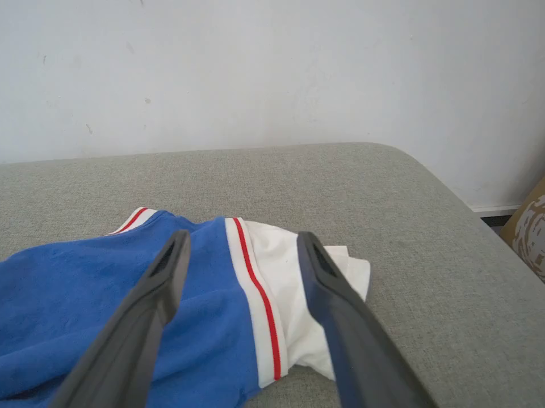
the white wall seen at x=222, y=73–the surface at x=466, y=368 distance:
49 cm.
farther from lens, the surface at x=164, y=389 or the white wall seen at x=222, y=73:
The white wall seen at x=222, y=73.
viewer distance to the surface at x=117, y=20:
40 cm.
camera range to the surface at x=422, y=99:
56 cm.
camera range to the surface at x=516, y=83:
57 cm.
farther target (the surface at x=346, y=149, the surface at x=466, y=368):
The surface at x=346, y=149.
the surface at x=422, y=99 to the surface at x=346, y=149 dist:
22 cm.
